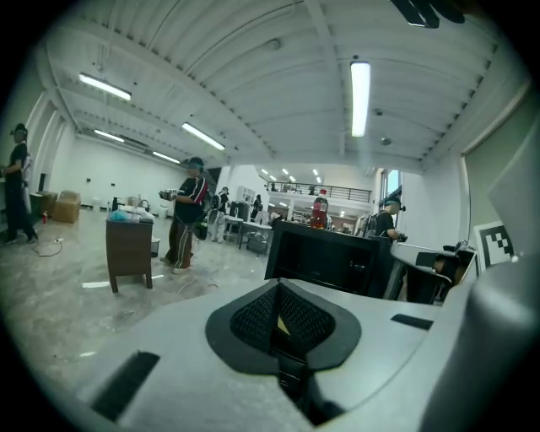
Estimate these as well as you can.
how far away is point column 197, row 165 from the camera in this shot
About 1.55 m

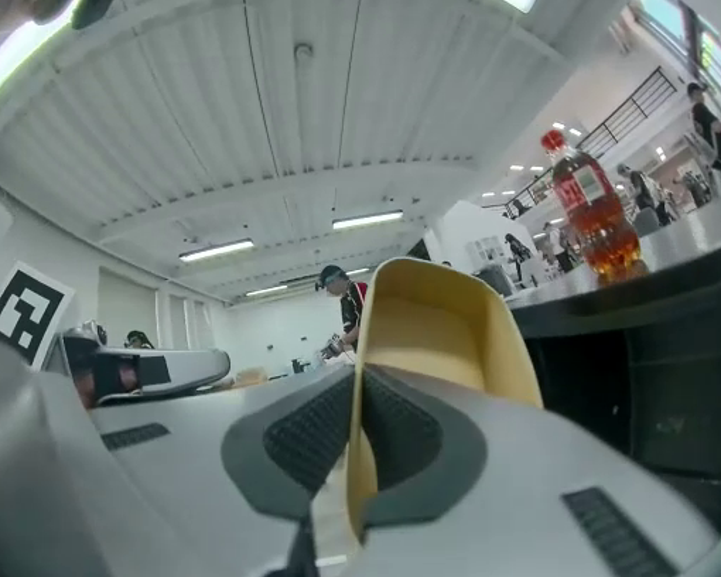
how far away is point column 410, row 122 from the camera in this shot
About 1.81 m

